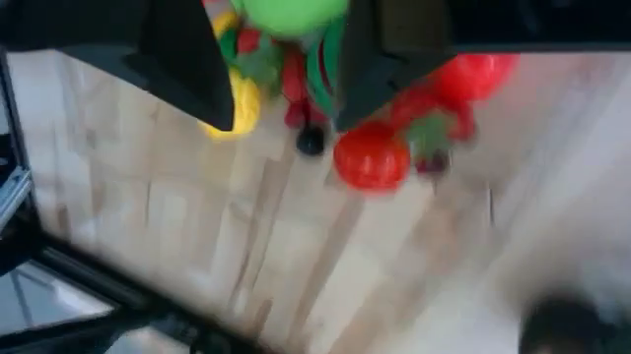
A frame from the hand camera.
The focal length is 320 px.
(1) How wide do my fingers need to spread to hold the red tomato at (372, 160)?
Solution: ~51 millimeters
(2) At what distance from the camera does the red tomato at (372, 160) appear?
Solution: ~208 millimeters
